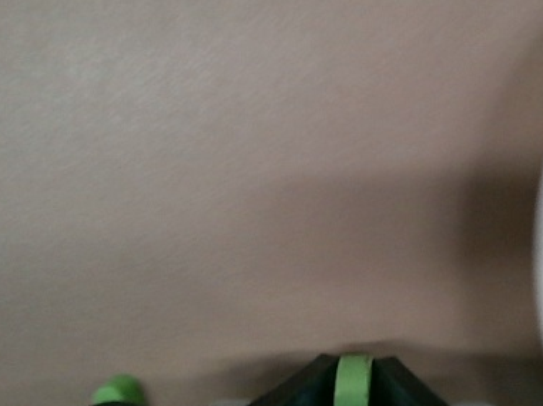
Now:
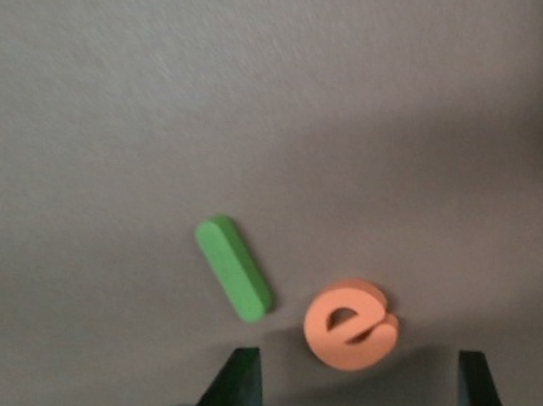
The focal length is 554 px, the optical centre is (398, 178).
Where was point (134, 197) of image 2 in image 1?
[38, 346]
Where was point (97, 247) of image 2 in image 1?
out of view
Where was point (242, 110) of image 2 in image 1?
[162, 275]
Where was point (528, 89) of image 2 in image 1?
[440, 289]
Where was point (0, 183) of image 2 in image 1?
out of view
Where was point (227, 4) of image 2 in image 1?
[160, 173]
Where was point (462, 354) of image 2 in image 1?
on the gripper
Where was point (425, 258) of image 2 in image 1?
out of view
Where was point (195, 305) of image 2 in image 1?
out of view
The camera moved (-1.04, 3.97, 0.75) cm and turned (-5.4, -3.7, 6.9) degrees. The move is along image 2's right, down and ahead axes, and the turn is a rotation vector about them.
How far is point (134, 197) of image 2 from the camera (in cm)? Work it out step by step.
Same point in image 1: (38, 346)
Lens distortion: small
Corrected for the turn = (38, 346) rotated by (5.4, 3.7, -6.9) degrees = (113, 322)
Shift in y = 322 - 197 = 125 px
Pixels from centre = 322 - 178 = 144 px
Depth = (focal length · move down - pixels from centre · move ahead) / shift = (554 · 3.97 - 144 · 0.75) / 125 = (2199.38 - 108) / 125 = 2091.38 / 125 = 16.7 cm
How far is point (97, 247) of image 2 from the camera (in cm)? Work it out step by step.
Same point in image 1: out of view, so can't triangulate
Depth by eye ≈ 16.6 cm
